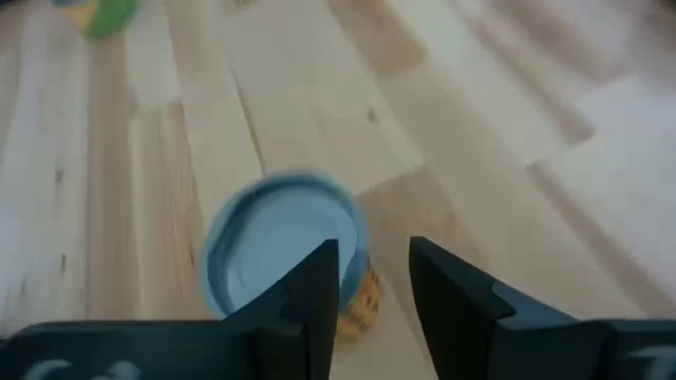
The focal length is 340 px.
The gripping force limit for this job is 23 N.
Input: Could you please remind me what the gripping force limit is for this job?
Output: The gripping force limit is 23 N.
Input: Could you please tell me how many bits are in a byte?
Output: Eight bits
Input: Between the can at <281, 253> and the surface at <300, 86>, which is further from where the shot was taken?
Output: surface at <300, 86>
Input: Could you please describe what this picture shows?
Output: A gripper reaches towards a round, can-like container standing on a light wooden surface, with a blurry colourful object near the top left corner.
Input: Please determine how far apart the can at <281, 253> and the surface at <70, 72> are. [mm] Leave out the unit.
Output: 324
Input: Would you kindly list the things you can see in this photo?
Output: There is a round container with a blue-grey top and a patterned side, a blurry green and yellow object, a wooden surface and two gripper fingers.
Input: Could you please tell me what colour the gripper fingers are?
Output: Black
